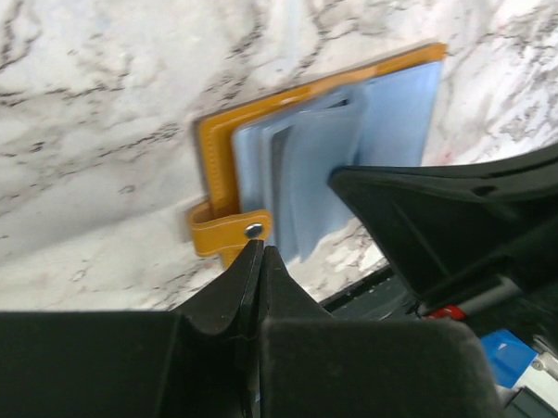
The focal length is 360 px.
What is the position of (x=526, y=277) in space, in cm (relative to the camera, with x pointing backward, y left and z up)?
(-14.9, -10.2, -2.8)

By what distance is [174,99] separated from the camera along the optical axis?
0.138 metres

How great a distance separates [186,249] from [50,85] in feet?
0.314

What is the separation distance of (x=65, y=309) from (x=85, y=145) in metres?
0.081

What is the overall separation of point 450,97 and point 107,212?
0.773 ft

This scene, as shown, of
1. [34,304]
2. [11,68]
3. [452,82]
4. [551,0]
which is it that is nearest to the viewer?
[11,68]

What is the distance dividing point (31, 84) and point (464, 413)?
0.436 ft

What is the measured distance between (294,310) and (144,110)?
0.315 feet

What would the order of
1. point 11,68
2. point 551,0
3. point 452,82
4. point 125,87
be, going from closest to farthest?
1. point 11,68
2. point 125,87
3. point 452,82
4. point 551,0

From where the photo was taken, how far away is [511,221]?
0.152 metres

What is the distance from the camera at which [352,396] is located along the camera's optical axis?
1.13 inches

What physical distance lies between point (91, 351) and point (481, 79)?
12.25 inches

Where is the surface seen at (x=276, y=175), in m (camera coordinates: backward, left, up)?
(-0.179, 0.001, 0.016)

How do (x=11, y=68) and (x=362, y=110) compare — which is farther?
(x=362, y=110)

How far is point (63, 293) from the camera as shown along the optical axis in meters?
0.154

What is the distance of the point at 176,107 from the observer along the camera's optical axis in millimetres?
141

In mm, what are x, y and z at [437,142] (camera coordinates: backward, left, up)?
(-278, -122, 51)

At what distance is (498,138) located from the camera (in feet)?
1.131

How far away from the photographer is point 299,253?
22.7 centimetres

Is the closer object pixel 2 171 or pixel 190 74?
pixel 2 171

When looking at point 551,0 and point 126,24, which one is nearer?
point 126,24

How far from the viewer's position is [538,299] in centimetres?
14.2

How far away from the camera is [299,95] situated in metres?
0.170
